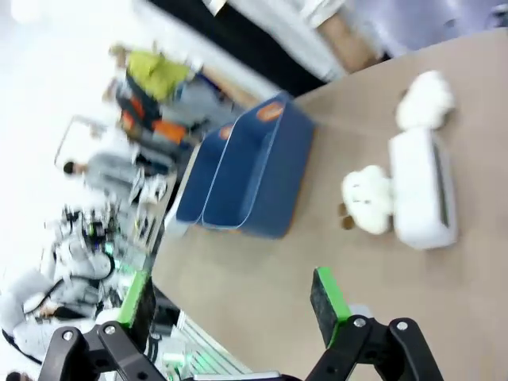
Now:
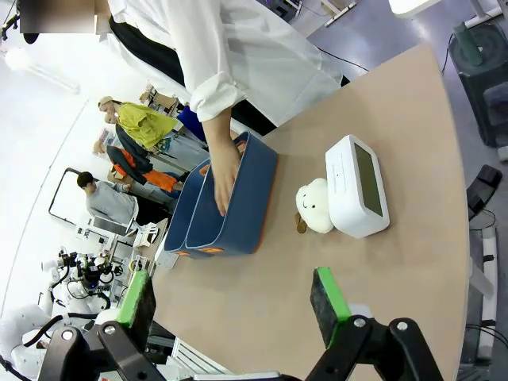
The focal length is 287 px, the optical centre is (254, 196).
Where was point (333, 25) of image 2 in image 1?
out of view
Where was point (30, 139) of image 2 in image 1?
[36, 90]
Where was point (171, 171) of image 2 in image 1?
[181, 121]
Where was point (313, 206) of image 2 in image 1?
[367, 202]
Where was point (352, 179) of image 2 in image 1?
[427, 184]
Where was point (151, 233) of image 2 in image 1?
[158, 190]
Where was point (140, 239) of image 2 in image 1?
[146, 195]
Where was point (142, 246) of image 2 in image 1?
[148, 203]
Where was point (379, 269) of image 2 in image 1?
[437, 289]
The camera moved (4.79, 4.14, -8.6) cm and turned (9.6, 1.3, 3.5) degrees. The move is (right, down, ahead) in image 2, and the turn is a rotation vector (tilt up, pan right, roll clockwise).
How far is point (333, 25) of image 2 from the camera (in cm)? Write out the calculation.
Match in image 1: out of view, so can't triangulate
Estimated depth ≈ 249.9 cm
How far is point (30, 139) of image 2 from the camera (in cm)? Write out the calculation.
Match in image 1: (36, 90)
Lens distortion: too large to triangulate
Estimated depth ≈ 361.6 cm
